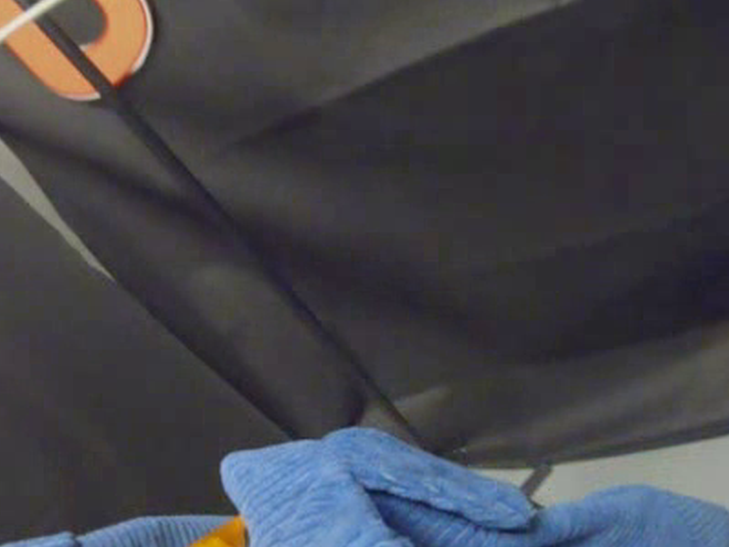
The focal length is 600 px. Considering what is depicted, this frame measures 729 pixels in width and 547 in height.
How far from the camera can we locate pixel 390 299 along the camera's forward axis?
2.550 ft

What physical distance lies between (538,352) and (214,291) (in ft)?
1.560

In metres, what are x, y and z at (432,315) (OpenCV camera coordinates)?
(0.092, 0.063, 0.785)

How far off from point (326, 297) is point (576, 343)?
0.362m

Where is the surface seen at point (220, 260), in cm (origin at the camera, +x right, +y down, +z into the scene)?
(-19.5, -2.0, 77.7)

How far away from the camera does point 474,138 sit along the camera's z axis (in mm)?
595

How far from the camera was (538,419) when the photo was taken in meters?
0.922

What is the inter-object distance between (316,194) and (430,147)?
151mm

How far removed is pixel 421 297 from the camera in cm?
76.4

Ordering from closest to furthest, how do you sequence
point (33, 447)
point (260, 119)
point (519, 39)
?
point (519, 39), point (260, 119), point (33, 447)

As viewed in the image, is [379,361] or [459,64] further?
[379,361]

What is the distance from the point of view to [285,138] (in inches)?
24.87

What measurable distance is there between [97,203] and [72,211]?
2.19 inches

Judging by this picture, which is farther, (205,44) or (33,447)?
(33,447)

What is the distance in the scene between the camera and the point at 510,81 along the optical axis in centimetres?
54.4

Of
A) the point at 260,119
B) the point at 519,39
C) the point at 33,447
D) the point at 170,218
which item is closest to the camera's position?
the point at 519,39

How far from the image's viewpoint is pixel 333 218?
699 millimetres

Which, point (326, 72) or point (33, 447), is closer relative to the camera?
point (326, 72)

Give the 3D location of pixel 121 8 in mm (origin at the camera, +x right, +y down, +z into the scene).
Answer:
(-254, -337, 546)

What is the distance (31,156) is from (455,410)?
0.791m

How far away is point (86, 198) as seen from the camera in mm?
745

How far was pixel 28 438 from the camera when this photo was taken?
36.15 inches

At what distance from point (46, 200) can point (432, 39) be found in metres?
0.602
